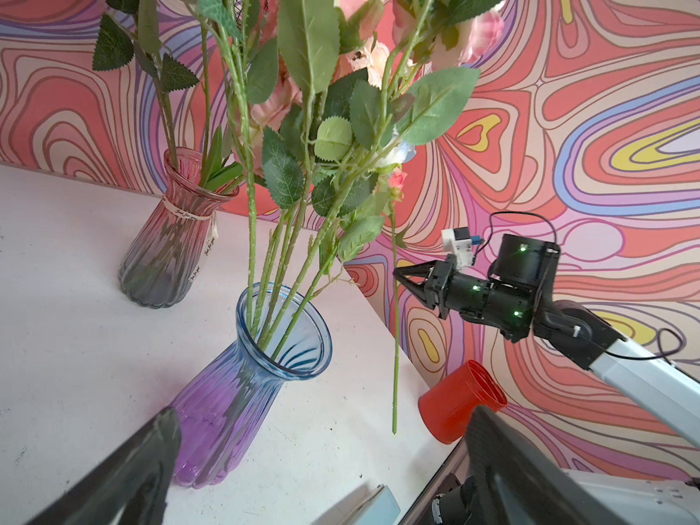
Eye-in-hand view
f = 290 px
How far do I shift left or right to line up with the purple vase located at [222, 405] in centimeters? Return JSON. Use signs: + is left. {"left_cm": 9.5}
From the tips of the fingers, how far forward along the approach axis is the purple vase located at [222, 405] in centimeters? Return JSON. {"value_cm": 13.3}
